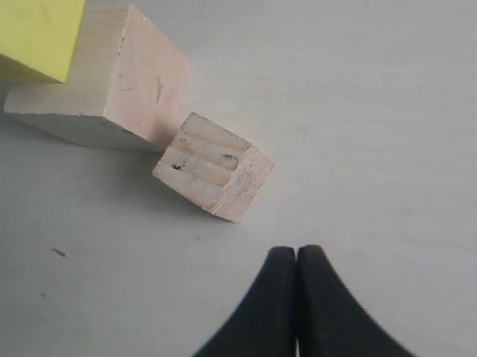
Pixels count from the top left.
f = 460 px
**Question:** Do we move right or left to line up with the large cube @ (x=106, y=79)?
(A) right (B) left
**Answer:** B

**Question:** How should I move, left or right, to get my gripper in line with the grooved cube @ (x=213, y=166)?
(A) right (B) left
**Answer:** B

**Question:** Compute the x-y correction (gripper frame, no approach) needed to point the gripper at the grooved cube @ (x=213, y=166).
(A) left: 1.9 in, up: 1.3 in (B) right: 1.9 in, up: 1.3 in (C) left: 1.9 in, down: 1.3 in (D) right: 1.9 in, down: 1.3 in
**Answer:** C

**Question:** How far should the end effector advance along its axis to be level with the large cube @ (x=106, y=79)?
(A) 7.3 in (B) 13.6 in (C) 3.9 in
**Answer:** A

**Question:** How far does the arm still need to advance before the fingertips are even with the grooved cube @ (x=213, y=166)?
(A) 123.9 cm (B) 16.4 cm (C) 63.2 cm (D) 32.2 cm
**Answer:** B

